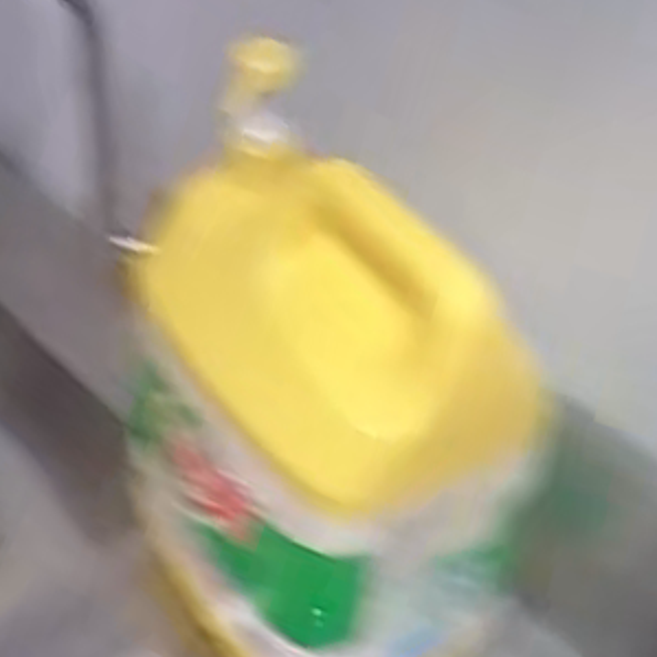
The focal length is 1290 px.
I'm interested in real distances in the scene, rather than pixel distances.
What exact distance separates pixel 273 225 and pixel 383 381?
0.342 ft

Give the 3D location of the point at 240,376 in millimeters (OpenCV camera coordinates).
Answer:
(-39, 22, 579)

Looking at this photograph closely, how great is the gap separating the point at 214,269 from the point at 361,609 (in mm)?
173

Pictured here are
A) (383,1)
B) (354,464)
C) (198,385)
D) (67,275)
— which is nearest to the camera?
(354,464)

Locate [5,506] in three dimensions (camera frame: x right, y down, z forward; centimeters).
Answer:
(-25.3, 13.9, 101.1)

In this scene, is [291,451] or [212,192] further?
[212,192]

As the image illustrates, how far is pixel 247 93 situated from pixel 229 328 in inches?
4.33

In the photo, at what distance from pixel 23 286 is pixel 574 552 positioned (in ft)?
1.681

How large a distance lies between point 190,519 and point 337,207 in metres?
0.193

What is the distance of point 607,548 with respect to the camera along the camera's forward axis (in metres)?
0.633

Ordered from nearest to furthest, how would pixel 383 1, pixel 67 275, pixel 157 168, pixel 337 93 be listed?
pixel 383 1 → pixel 337 93 → pixel 157 168 → pixel 67 275

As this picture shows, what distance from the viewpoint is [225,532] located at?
0.627 metres

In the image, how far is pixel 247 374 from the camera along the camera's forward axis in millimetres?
577

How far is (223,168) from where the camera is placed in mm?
637

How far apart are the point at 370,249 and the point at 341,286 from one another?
0.021 meters

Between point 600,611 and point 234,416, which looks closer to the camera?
point 234,416

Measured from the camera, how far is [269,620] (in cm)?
61.8

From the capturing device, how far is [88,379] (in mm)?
900

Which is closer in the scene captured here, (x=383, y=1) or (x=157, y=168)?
(x=383, y=1)

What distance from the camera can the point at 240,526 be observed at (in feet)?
1.999

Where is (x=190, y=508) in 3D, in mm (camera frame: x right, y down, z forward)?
(-70, 91, 655)

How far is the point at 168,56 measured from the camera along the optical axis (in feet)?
2.970

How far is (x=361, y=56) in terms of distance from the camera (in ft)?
2.473
